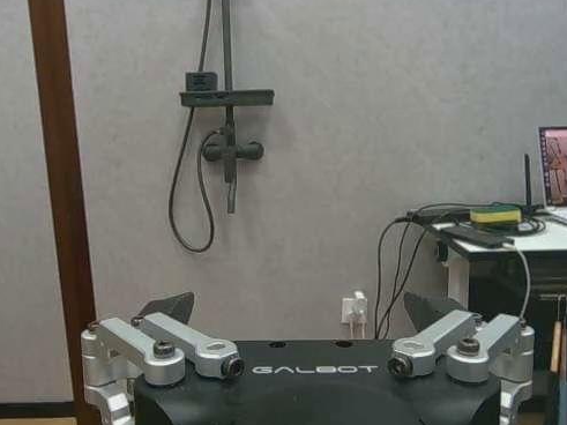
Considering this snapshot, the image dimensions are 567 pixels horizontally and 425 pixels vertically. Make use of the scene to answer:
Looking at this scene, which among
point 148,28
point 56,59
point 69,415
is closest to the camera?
point 56,59

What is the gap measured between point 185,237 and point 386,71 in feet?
2.538

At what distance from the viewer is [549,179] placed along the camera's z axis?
1067mm

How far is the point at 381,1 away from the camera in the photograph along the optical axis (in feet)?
3.697

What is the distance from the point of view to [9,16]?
1106mm

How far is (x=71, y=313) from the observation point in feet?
1.989

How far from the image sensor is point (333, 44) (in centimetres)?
114.5

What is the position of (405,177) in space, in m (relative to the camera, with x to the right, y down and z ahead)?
(0.363, -0.107, 1.219)

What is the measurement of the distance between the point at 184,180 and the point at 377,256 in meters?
0.630

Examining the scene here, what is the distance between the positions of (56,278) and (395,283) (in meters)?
1.057

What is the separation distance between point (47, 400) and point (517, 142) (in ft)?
5.553

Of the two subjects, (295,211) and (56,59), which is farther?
(295,211)

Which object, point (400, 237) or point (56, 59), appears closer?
point (56, 59)

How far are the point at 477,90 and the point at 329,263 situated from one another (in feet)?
2.190

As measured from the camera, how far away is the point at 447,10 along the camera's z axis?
1136mm

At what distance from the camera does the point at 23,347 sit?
4.232ft

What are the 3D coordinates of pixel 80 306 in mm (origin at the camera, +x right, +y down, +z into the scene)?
(-312, 144, 611)

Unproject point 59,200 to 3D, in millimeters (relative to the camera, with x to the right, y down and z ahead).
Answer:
(-327, -18, 573)

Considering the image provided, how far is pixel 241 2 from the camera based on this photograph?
111.8cm

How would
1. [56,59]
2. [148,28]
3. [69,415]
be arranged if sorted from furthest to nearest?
[69,415] → [148,28] → [56,59]

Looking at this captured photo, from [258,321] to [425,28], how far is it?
1.007m

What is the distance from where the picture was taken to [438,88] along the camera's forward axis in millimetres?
1174
